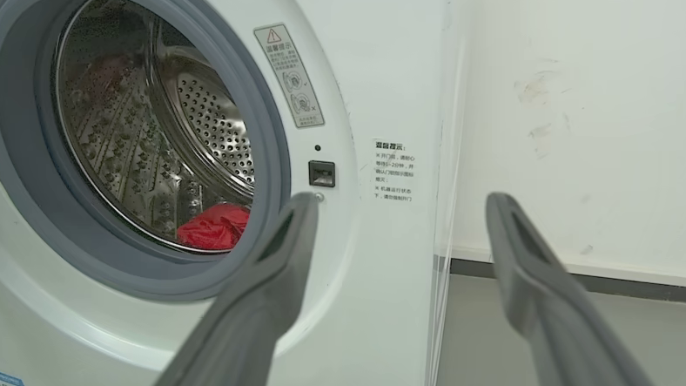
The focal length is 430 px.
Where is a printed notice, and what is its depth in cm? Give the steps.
Pixel: (276, 40)
Endpoints: (268, 26), (313, 125)
Span in the image = √((313 − 268)² + (125 − 26)²) = 109 px
Physical span ≈ 8.1 cm
Depth = focal length × physical span ÷ span in the image = 430 × 8.1 ÷ 109 = 32.0 cm
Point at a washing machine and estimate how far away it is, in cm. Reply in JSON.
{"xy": [151, 49], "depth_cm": 71.8}
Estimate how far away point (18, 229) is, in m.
0.467
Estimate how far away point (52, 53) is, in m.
0.457
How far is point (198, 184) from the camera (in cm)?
80.2
